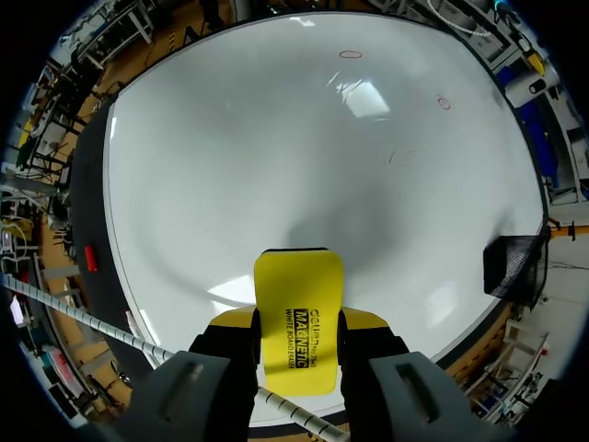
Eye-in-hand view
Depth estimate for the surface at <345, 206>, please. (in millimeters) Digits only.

170

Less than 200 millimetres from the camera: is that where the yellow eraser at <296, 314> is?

Yes

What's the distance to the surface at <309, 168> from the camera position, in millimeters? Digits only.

171

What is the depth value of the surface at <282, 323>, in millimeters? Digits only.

92

